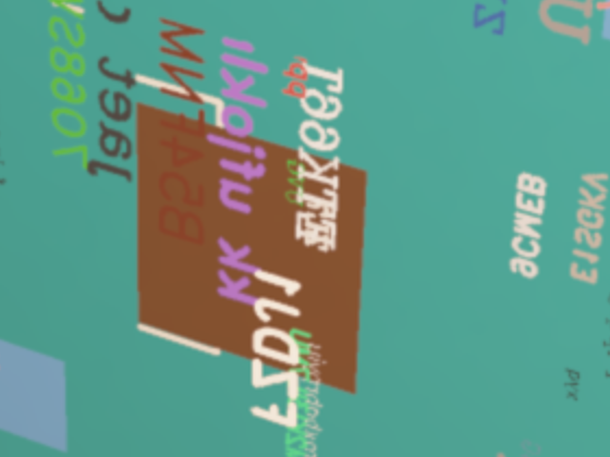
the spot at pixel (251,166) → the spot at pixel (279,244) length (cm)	1
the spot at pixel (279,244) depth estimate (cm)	25
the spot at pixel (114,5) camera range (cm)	24
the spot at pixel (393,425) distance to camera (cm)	25
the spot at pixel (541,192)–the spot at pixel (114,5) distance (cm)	5
